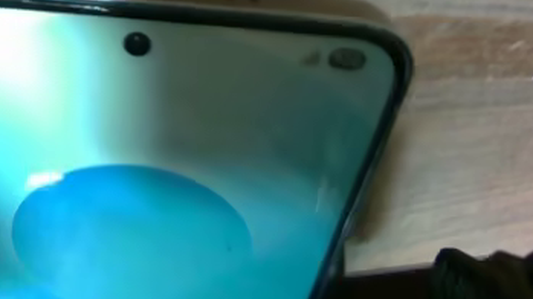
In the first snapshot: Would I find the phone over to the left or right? Left
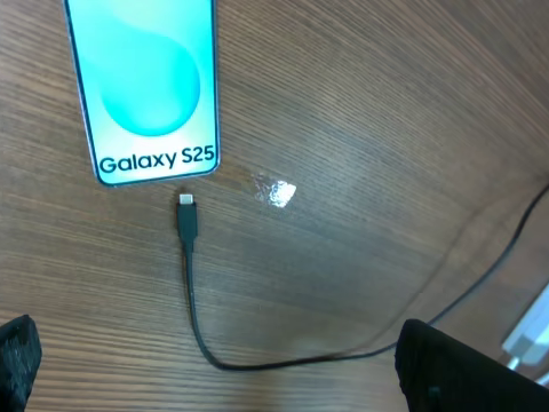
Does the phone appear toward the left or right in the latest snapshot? Left
